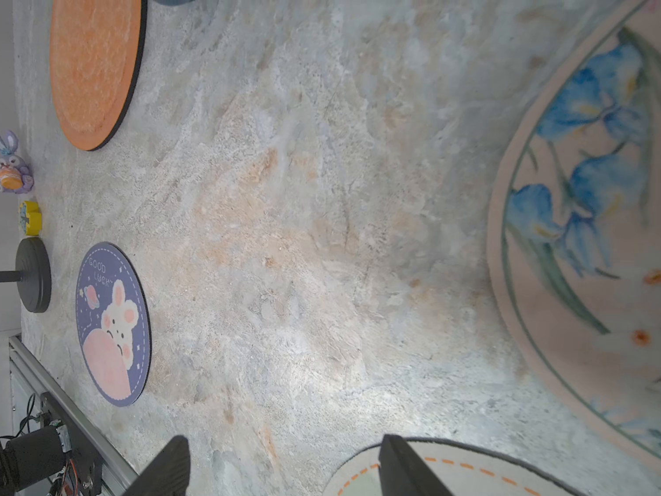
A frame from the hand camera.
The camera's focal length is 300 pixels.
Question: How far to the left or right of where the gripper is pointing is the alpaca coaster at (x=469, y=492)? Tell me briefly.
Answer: Best guess: 87mm to the right.

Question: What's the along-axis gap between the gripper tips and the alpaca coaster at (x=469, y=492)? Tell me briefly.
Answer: Still 21mm.

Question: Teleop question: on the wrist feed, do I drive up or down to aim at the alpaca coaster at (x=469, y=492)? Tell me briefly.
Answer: Shift down, then it points at the alpaca coaster at (x=469, y=492).

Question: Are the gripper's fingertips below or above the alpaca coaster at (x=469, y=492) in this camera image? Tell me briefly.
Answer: The gripper's fingertips appear above the alpaca coaster at (x=469, y=492) in the camera image.

